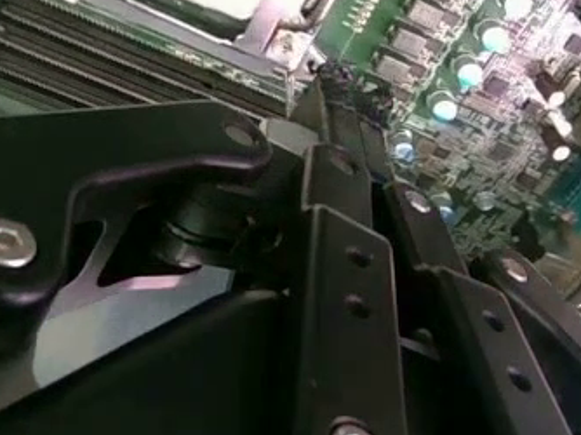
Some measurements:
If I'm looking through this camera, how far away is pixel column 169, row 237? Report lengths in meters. Around 0.107 m.
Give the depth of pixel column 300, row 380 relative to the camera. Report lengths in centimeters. Around 6.9 cm.
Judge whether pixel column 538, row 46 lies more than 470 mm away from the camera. No.
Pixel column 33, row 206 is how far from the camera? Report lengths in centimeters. Around 7.7 cm.
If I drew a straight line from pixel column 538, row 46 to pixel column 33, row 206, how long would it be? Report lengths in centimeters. Around 18.8 cm.
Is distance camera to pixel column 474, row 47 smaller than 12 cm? No.
